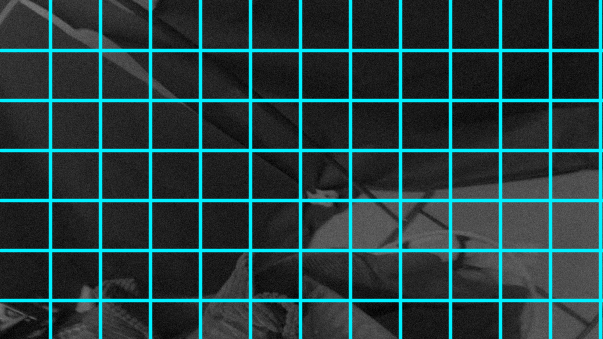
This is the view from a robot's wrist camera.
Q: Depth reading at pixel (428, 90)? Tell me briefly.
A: Estimated at 61.3 cm.
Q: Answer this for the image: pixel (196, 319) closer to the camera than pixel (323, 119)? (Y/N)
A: Y
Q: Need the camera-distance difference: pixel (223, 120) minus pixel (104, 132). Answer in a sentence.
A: That's about 29.2 cm.
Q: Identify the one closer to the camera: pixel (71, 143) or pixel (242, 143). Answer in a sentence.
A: That would be pixel (71, 143).
